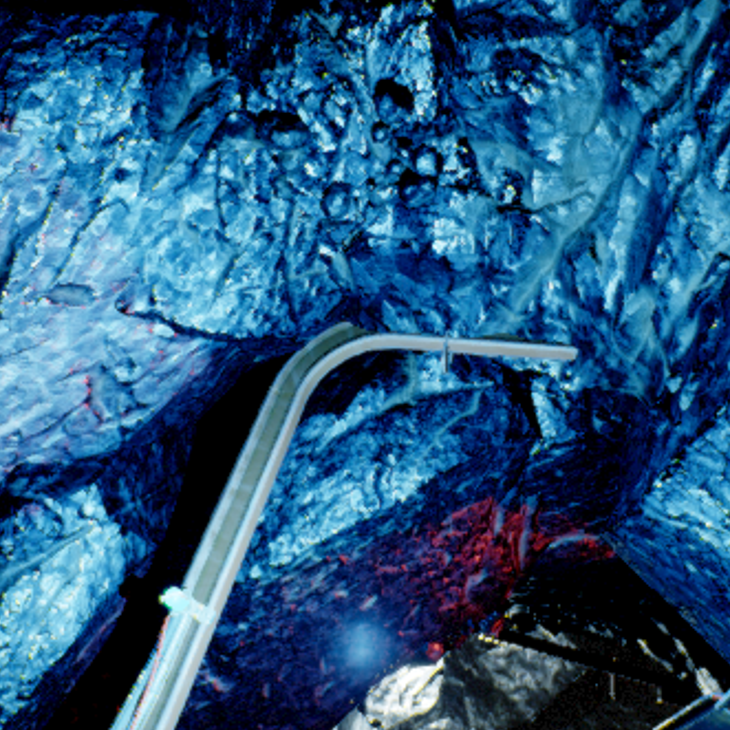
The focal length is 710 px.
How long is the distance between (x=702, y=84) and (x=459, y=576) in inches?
130

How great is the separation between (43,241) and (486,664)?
18.4 meters

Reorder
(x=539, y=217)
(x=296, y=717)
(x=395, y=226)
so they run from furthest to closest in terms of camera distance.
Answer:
(x=296, y=717), (x=395, y=226), (x=539, y=217)

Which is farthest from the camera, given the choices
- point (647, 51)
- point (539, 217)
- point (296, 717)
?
point (296, 717)

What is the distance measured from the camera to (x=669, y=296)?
129 inches

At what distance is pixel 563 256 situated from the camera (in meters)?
3.64

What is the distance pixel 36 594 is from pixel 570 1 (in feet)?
12.1

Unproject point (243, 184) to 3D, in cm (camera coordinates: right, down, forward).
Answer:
(-61, -93, 351)

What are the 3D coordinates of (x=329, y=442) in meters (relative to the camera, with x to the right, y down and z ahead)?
(-0.20, 0.42, 4.24)

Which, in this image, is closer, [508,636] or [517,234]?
[517,234]

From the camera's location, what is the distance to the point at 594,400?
14.7ft

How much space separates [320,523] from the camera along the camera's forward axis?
4.11m

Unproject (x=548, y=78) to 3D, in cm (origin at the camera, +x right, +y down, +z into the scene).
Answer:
(83, -131, 303)

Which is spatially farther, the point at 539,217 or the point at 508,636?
the point at 508,636

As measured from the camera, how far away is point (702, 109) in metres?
2.73

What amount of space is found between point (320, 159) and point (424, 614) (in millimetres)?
3000

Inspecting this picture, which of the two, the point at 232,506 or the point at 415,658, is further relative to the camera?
the point at 415,658

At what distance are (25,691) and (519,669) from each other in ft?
56.6

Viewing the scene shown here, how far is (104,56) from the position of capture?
9.52ft

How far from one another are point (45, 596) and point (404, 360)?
88.6 inches

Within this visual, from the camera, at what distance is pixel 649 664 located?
1920cm

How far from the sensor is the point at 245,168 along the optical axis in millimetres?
3476

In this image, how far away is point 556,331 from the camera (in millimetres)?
4004
